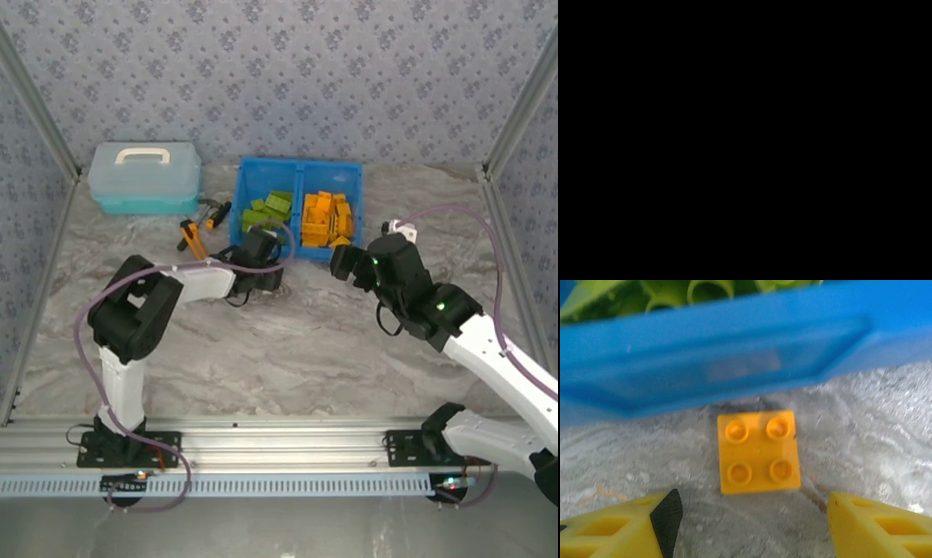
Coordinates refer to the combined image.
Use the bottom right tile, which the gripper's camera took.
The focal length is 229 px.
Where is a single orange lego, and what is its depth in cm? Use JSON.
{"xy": [758, 451], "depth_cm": 9.1}
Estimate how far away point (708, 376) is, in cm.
6.1
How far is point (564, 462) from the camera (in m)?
0.098
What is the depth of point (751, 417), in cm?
9.3
